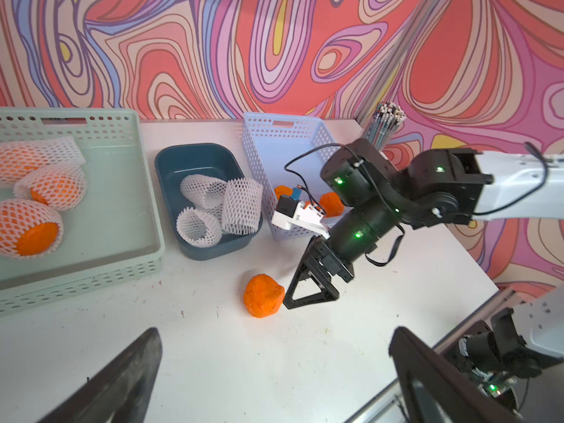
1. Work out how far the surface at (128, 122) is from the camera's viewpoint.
496 mm
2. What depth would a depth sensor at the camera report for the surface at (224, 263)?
452 mm
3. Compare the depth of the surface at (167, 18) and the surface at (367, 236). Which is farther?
The surface at (167, 18)
